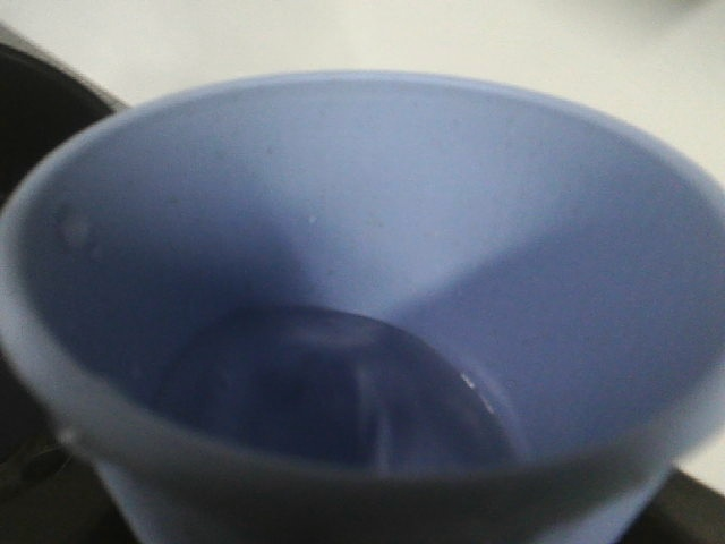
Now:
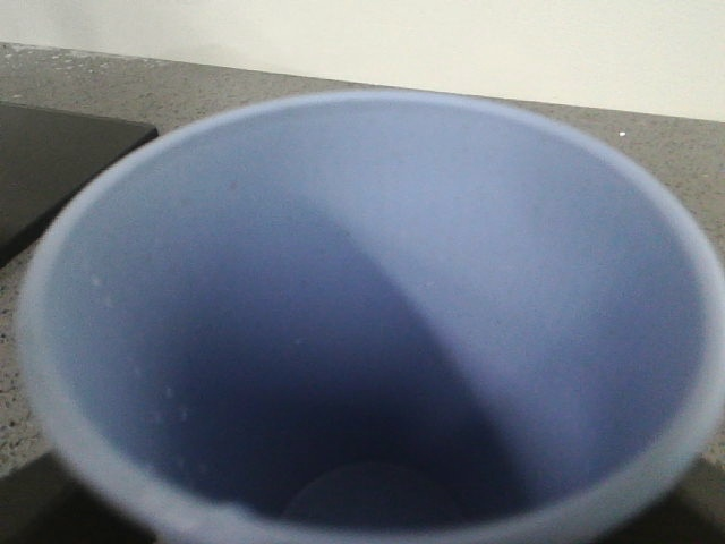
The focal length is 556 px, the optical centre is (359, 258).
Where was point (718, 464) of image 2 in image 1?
out of view
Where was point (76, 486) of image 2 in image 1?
on the gripper
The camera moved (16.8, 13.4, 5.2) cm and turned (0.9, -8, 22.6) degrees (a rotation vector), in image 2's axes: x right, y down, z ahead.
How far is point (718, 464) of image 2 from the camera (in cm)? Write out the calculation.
In image 1: out of view, so can't triangulate
Depth by eye ≈ 16.5 cm
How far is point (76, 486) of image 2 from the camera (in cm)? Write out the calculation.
In image 1: it moves with the camera, so can't triangulate
Depth by eye ≈ 6.7 cm
